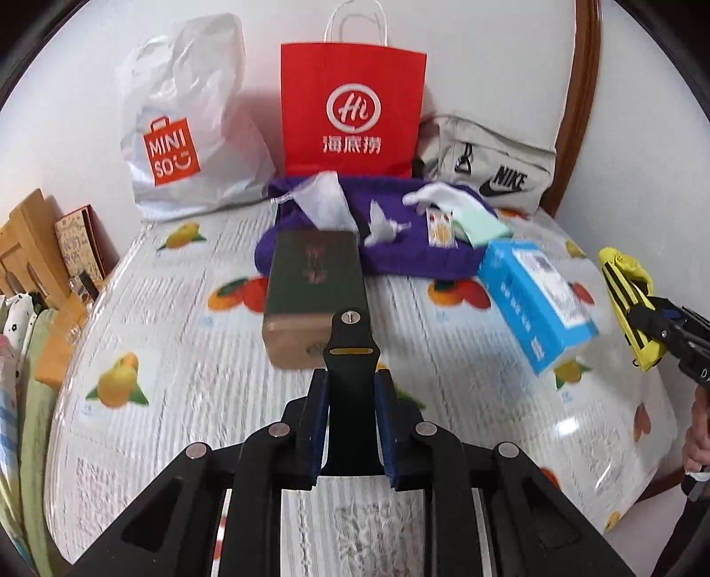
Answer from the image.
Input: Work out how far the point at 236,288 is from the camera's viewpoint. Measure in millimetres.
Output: 286 millimetres
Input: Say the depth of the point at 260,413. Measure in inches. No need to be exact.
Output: 8 inches
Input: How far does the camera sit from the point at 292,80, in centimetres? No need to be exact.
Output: 30 centimetres
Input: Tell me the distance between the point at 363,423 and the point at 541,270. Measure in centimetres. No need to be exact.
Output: 28 centimetres
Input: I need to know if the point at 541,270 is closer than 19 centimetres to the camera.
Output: no
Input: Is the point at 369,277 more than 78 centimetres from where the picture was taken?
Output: no
